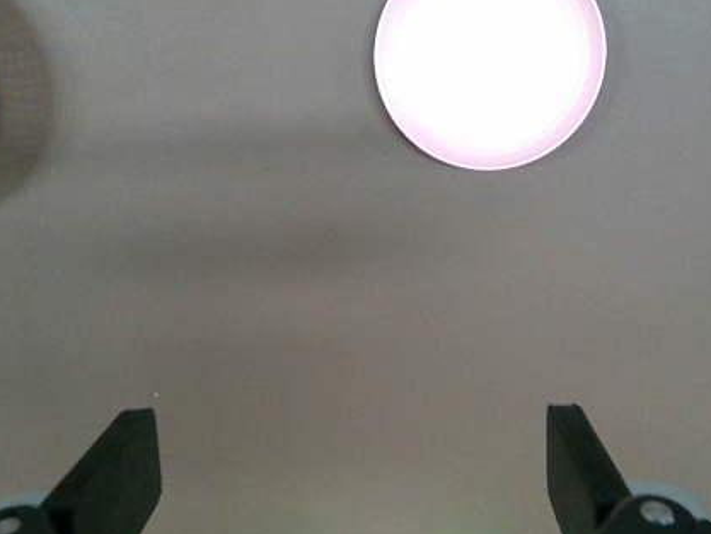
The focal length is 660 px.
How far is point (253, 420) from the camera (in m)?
0.672
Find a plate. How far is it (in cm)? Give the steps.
Location: (488, 50)
Edge pixels: (375, 53), (606, 53)
Size in the image = 606 − 375 = 231 px
Real size ≈ 19.6 cm
Depth = focal length × real size ÷ size in the image = 660 × 19.6 ÷ 231 = 56.0 cm
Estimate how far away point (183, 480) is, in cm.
69.1
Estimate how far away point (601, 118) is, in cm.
59.0
